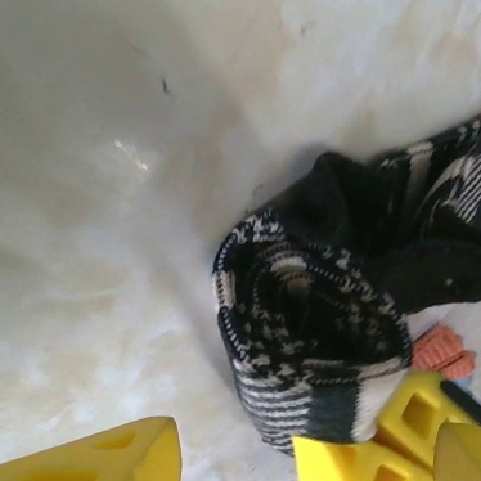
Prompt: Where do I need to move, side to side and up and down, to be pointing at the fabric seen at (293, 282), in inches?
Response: The end effector points straight at the fabric seen at (293, 282) after shifting 0.1 inches left and 0.6 inches up.

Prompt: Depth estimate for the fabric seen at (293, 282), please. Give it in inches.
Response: Measured from the camera, the fabric seen at (293, 282) is 4.7 inches away.

